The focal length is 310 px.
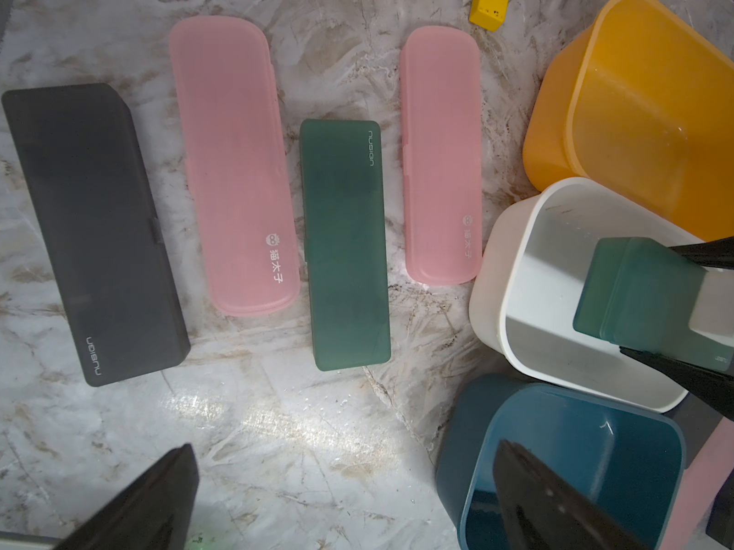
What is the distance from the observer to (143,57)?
9.22 inches

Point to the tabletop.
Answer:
[291, 428]

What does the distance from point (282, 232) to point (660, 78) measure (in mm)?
417

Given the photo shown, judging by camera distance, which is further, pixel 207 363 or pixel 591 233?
pixel 591 233

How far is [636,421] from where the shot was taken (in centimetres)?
35.4

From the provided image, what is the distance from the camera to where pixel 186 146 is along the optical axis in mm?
230

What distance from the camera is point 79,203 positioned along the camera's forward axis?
0.202m

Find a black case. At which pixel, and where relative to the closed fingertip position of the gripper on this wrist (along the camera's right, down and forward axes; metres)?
(93, 228), offset (-0.186, -0.084, 0.112)

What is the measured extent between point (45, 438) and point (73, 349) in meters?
0.069

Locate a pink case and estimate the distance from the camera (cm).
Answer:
[235,184], 24.1 cm

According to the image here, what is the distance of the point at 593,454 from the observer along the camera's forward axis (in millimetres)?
383

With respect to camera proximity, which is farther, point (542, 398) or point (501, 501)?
point (542, 398)

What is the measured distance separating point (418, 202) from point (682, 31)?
0.277 m

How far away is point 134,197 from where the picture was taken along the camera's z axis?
0.699 ft

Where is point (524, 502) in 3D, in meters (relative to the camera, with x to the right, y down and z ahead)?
(0.040, 0.055, 0.080)

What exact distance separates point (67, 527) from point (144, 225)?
0.239 metres

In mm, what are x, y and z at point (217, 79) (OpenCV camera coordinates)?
(-116, -142, 236)

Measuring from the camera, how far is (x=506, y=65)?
0.332 meters

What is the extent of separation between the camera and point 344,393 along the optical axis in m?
0.292

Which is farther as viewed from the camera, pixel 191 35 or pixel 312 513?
pixel 312 513
